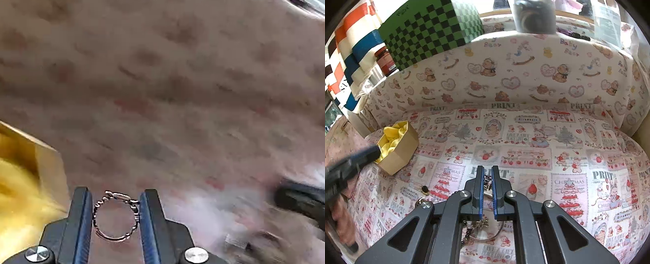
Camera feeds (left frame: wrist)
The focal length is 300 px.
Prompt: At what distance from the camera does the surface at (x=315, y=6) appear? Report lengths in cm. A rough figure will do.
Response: It's roughly 37 cm from the lens.

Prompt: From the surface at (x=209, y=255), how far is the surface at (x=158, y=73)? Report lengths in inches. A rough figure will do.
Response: Around 11 in.

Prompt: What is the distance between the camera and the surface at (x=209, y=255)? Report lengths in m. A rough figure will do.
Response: That's 0.08 m.

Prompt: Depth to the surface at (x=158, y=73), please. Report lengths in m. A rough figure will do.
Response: Its depth is about 0.33 m.

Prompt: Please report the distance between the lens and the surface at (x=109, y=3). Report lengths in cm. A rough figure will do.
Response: It's 25 cm away.

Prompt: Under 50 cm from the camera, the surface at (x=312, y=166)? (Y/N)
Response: Y

